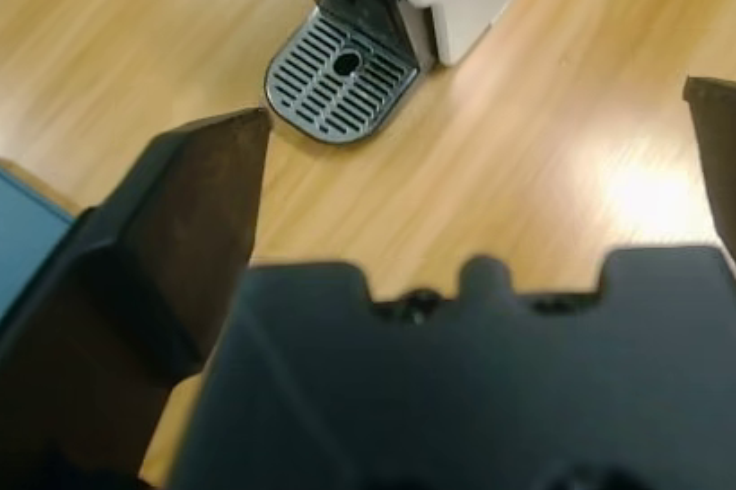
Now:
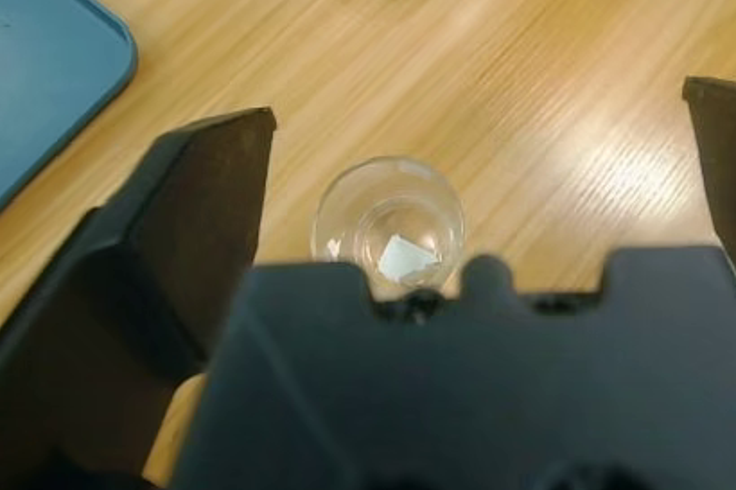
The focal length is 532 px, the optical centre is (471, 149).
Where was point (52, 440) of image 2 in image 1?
on the gripper
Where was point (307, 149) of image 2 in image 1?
hidden
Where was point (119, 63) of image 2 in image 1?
hidden
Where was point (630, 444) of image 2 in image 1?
on the gripper
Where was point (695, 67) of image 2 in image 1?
hidden
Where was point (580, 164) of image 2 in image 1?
hidden
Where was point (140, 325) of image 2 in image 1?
on the gripper
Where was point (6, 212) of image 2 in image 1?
hidden
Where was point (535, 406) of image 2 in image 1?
on the gripper
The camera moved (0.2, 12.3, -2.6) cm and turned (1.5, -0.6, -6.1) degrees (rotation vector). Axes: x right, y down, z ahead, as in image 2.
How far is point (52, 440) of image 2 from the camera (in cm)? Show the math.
Match in image 1: it moves with the camera, so can't triangulate
Depth by eye ≈ 6.3 cm
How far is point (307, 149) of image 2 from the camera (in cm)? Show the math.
Match in image 1: hidden, so can't triangulate
Depth by eye ≈ 34.8 cm
